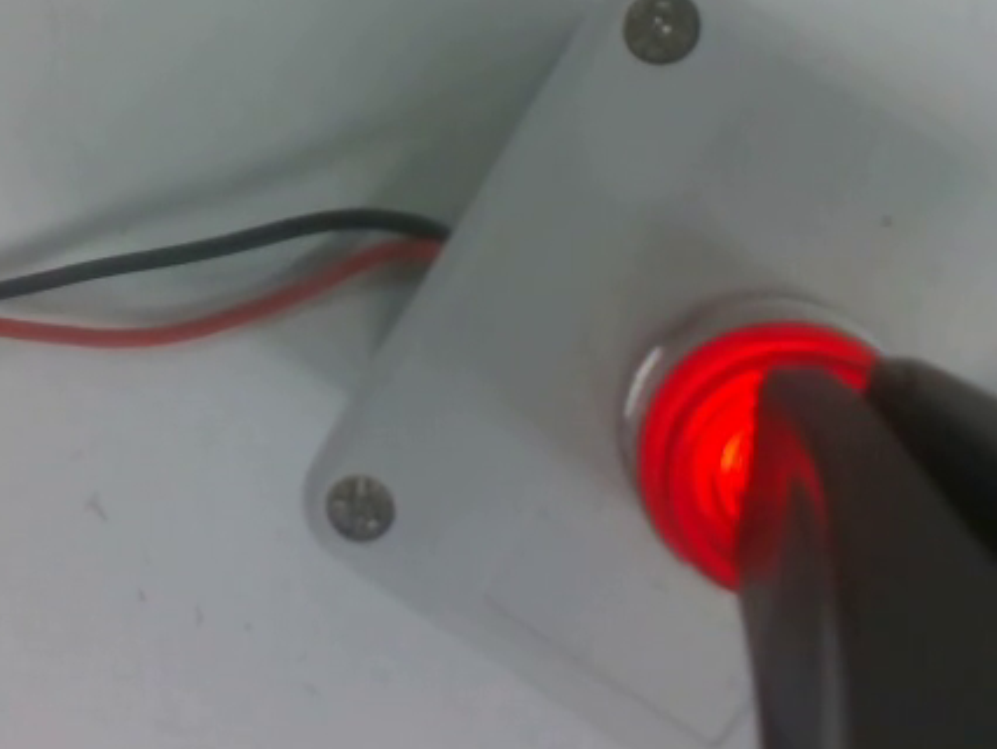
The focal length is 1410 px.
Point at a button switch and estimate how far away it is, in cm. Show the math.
Location: (698, 434)
Opposite edges: (663, 540), (802, 323)
Apparent size = √((802 − 663)² + (540 − 323)²) = 258 px
Physical size ≈ 2.4 cm
Depth = focal length × physical size ÷ apparent size = 1410 × 2.4 ÷ 258 = 13.1 cm
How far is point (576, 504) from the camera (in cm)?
14.9
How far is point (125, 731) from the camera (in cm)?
23.1
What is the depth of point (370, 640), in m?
0.223
